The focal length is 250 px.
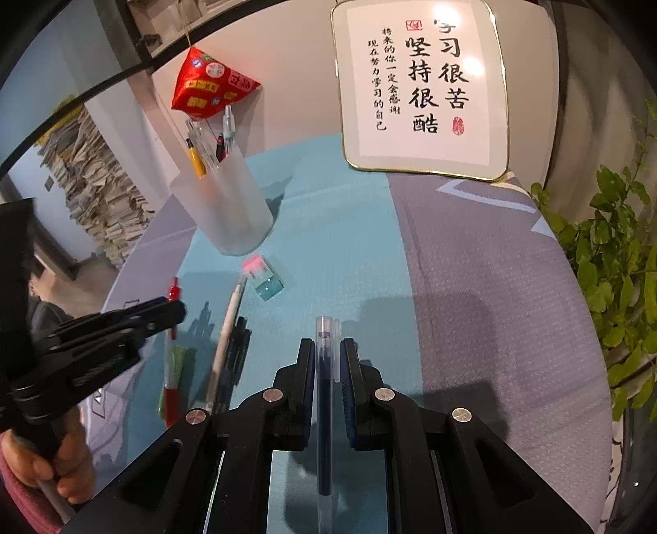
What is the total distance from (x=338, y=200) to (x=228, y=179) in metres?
0.12

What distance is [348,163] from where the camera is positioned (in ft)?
0.99

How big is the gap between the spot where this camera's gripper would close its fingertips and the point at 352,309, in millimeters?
55

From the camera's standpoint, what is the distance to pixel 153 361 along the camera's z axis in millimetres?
197

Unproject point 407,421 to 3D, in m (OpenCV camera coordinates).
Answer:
(0.024, 0.042, 0.065)

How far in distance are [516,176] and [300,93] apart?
64.2 cm

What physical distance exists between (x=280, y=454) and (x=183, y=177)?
0.831 feet

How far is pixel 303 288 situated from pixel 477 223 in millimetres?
163

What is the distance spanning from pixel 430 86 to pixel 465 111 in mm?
45

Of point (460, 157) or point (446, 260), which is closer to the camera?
point (446, 260)

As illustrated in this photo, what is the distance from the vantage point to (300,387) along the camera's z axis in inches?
3.36

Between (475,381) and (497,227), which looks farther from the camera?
(497,227)

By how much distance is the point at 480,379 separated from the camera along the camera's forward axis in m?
0.12

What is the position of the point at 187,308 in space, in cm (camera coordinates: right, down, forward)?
(-14.0, 2.8, 22.6)

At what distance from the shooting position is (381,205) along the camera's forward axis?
0.774ft

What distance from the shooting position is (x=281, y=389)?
0.08m

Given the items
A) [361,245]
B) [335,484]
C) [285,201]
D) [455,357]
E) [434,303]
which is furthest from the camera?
[285,201]

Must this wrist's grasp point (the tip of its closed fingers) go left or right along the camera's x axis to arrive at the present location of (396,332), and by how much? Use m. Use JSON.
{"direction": "right", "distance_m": 0.044}

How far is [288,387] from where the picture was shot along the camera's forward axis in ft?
0.28

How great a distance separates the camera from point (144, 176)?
612 mm

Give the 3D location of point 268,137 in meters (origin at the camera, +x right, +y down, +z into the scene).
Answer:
(-0.153, -0.376, 0.580)

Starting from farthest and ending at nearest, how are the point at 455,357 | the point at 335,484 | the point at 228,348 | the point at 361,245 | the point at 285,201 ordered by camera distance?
the point at 285,201 > the point at 361,245 > the point at 228,348 > the point at 455,357 > the point at 335,484

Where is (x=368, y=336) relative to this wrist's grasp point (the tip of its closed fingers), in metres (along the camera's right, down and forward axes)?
(0.026, 0.000, 0.033)

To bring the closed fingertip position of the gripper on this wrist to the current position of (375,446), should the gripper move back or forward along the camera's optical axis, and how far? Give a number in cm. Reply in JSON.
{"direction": "back", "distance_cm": 6.1}

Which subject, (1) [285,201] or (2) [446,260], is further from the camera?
(1) [285,201]

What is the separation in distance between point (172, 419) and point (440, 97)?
1.273ft

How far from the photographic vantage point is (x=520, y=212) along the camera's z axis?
0.601 feet
